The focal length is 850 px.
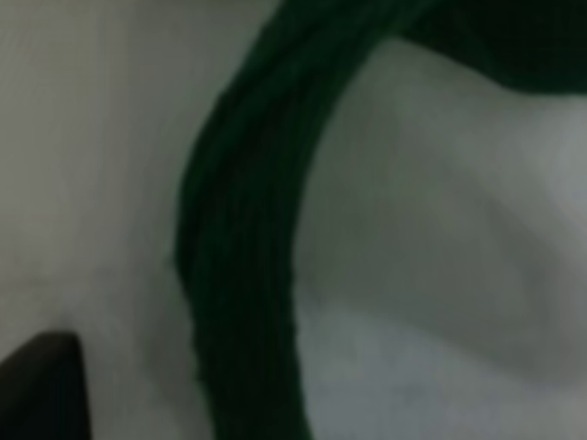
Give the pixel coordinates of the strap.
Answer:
(246, 305)

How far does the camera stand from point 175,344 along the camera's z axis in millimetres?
137

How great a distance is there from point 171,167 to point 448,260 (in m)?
0.045

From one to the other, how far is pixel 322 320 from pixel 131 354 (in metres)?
0.030

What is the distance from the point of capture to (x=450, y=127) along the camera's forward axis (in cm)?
12.8

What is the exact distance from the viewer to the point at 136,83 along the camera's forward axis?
12.5cm

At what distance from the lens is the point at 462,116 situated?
0.127 meters

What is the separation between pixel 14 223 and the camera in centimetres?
13.1

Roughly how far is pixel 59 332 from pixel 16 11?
0.046 meters

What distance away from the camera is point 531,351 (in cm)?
13.9

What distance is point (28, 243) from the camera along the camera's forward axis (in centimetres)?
13.2

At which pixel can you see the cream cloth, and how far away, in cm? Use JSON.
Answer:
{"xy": [40, 120], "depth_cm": 12.8}

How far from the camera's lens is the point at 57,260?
13.2cm

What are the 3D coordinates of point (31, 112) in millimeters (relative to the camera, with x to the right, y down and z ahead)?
(-38, -16, 128)

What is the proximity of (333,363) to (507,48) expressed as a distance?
56 mm

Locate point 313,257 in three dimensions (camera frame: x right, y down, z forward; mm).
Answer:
(3, 6, 133)
